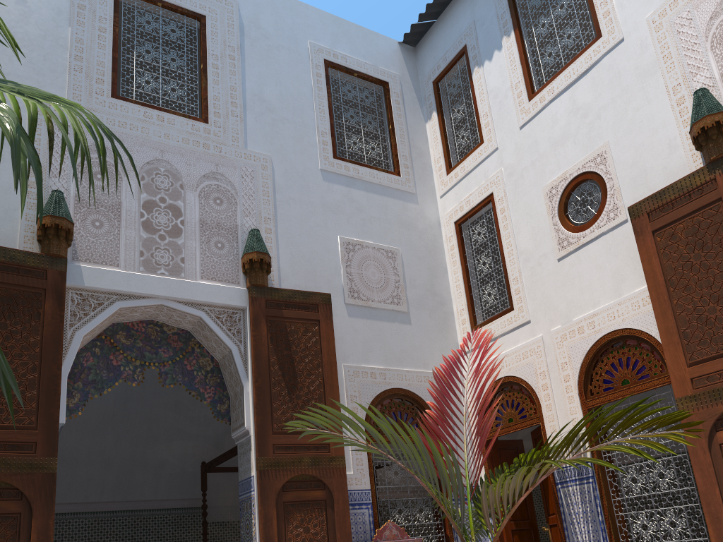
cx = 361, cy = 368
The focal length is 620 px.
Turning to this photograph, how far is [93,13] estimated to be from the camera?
4.14 metres

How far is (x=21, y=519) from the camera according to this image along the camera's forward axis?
2994 mm

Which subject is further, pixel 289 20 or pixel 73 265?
pixel 289 20

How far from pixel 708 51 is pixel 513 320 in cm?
191

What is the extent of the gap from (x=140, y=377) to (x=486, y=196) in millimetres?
2865

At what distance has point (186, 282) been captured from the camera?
12.7ft

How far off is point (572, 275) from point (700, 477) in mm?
1506

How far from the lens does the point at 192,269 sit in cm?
394

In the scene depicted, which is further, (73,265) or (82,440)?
(82,440)

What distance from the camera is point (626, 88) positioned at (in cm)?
373

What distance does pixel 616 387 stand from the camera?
12.0 ft

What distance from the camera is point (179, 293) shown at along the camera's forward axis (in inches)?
151

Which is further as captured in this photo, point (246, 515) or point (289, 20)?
point (289, 20)

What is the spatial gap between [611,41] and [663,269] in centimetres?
160

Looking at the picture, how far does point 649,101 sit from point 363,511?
3021 millimetres

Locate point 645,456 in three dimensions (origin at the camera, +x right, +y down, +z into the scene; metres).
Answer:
(1.13, 0.35, 2.46)

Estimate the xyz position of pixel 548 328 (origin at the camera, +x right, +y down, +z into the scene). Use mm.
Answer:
(1250, -269, 4139)

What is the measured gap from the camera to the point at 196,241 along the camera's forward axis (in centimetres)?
401

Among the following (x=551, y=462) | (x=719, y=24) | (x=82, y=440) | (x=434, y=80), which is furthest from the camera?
(x=82, y=440)

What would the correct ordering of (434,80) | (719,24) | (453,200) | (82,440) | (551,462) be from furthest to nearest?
(82,440) > (434,80) > (453,200) > (719,24) > (551,462)

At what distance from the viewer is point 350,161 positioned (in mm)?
4936

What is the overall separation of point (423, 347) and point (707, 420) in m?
2.12

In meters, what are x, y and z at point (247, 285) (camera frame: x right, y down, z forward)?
(-0.75, -0.55, 4.08)
